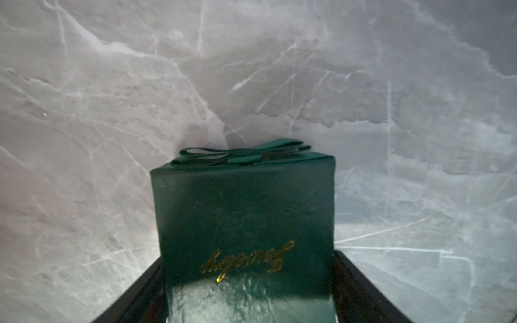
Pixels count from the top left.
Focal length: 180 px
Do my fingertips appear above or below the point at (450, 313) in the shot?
above
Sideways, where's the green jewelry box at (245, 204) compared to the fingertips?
0.004 m left
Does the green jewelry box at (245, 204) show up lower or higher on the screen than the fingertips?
higher
